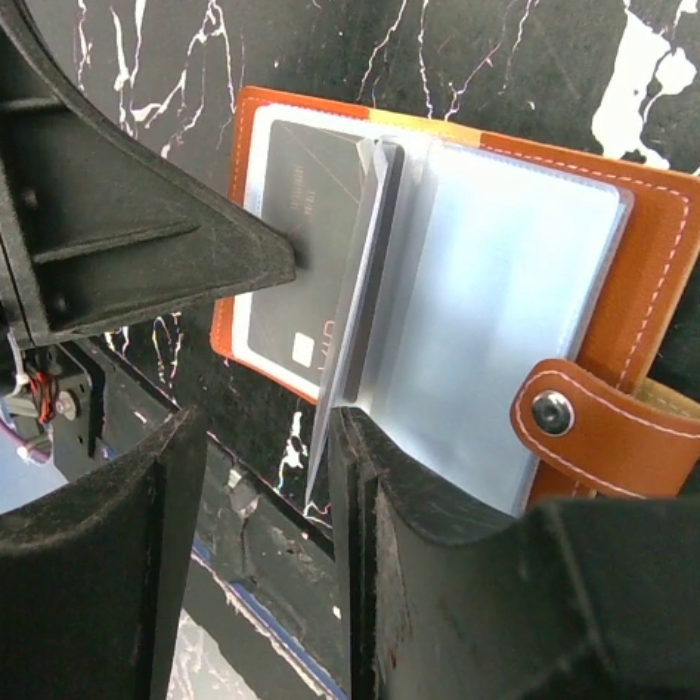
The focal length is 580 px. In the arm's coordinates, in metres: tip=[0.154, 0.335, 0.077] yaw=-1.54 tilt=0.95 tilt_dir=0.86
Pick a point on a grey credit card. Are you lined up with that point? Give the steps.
Grey credit card: at (315, 176)
Going straight down, the gripper lands at: (367, 377)
Error right in the picture ~ -0.028 m
Error up in the picture ~ 0.059 m
Picture right, in the arm's axes = (cos(yaw), sin(yaw)) = (cos(-1.54), sin(-1.54)) = (0.031, -1.000)
Picture up, in the arm's axes = (-sin(yaw), cos(yaw)) = (1.000, 0.031)
Move = error right * picture right + error up * picture up = -0.028 * (0.031, -1.000) + 0.059 * (1.000, 0.031) = (0.058, 0.030) m
Goal = tip + move = (0.154, 0.335) + (0.058, 0.030) = (0.212, 0.365) m
Length of the move = sqrt(0.058**2 + 0.030**2) = 0.065 m
Lined up (within 0.02 m)? 0.065 >= 0.02, so no
